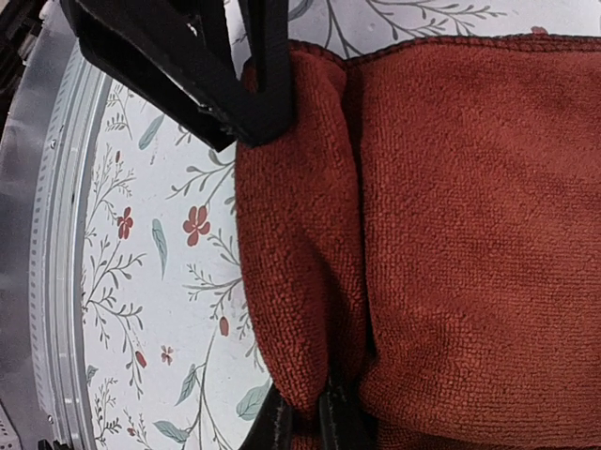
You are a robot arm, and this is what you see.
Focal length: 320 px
how much distance between gripper fingers and the dark red towel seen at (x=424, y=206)
I need it in inches.
=> 2.6 inches, roughly.
